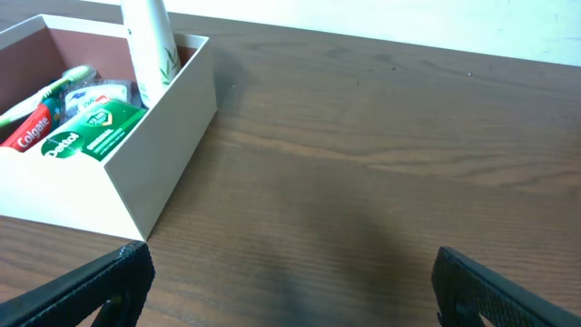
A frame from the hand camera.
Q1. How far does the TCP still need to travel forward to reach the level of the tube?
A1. 8.3 inches

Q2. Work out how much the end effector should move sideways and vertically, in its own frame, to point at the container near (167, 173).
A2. Left 4.3 inches and down 1.8 inches

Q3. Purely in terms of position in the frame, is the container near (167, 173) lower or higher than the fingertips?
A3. Higher

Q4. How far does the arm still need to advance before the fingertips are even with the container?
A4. 6.3 inches

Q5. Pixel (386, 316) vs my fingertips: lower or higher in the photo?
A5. Lower

